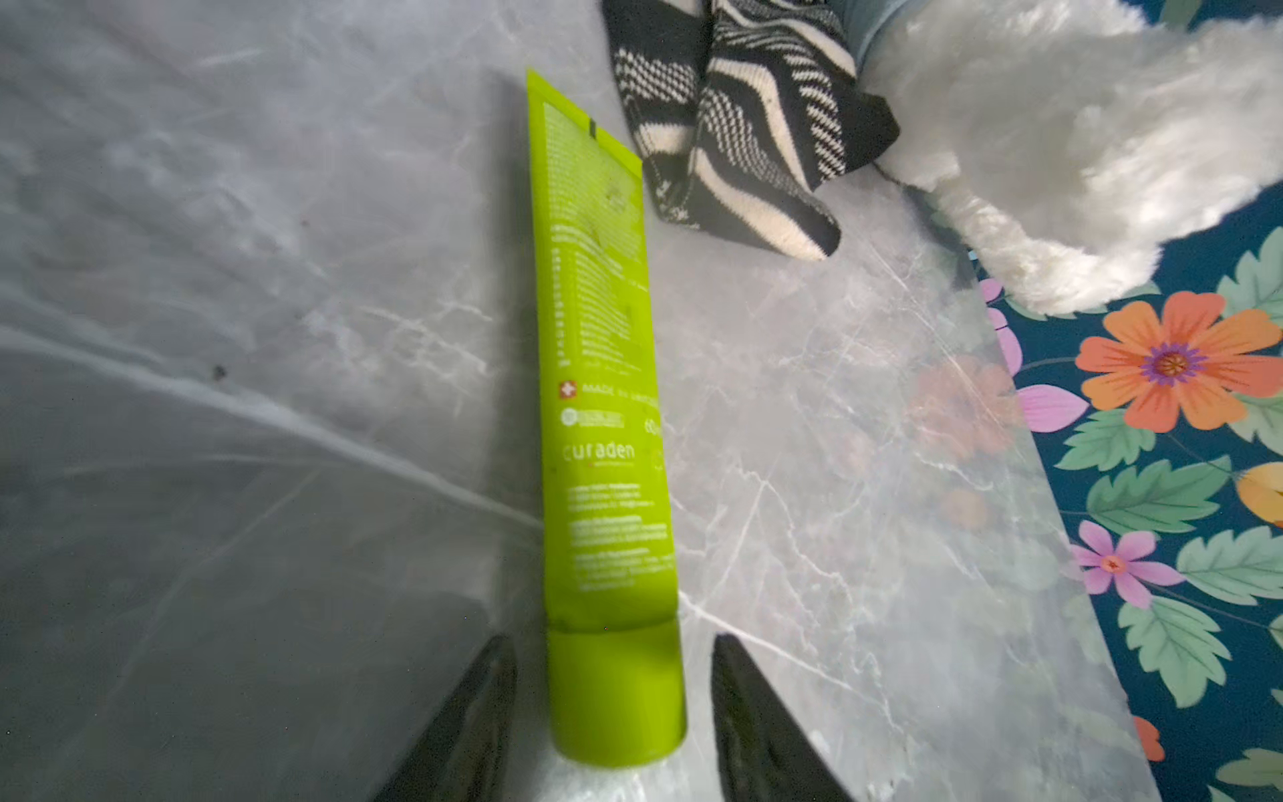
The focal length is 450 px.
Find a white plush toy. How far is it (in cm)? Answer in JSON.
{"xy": [1076, 139], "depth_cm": 15.1}
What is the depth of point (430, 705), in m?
0.09
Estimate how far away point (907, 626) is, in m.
0.18
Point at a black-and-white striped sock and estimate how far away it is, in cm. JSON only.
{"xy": [750, 139], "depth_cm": 16.9}
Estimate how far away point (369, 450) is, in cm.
9.3
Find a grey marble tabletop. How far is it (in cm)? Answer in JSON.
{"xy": [278, 278], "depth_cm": 9.1}
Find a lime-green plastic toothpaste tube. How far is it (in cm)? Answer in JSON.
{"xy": [603, 416], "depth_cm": 9.8}
